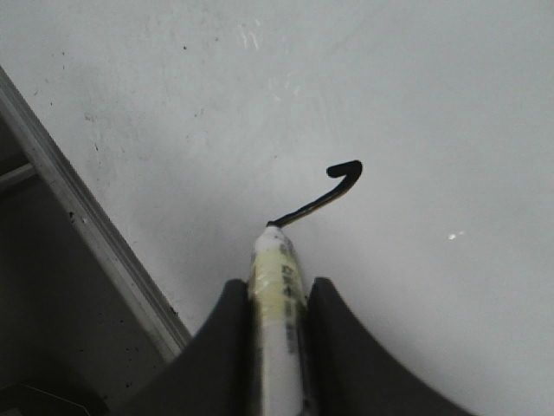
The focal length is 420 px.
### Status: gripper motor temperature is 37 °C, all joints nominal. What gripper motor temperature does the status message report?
The reported gripper motor temperature is 37 °C.

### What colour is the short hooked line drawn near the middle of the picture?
The line is black.

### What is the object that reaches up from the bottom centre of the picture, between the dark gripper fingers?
It is a marker pen.

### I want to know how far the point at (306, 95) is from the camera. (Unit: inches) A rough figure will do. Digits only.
7

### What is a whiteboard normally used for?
It is normally used for writing or drawing on with erasable markers.

